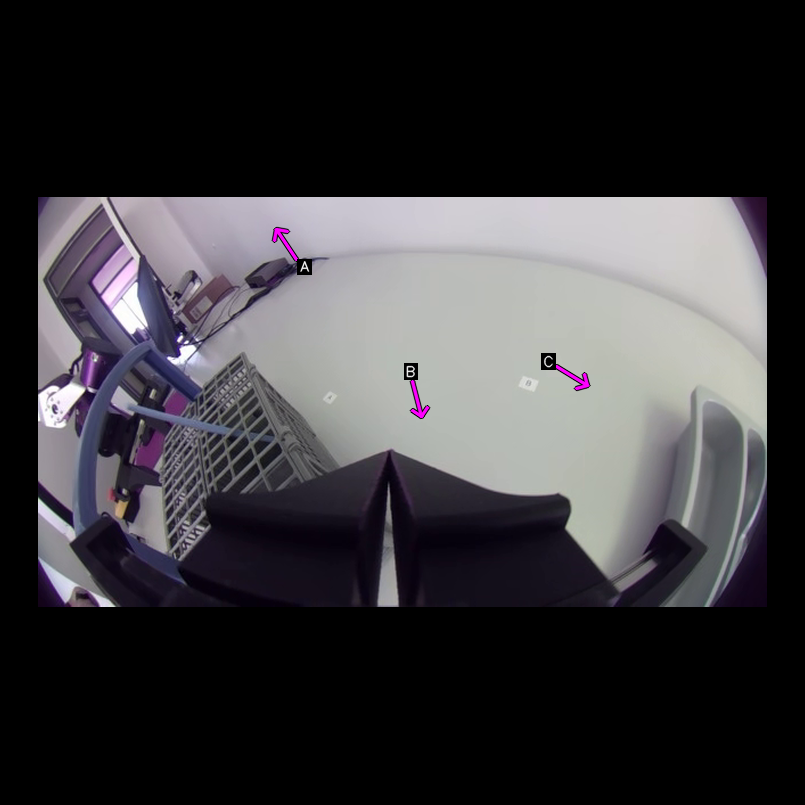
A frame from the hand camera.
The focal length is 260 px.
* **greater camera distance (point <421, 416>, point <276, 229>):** Point <276, 229>.
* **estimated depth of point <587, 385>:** 20.5 cm.
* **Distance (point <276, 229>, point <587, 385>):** 102.0 cm.
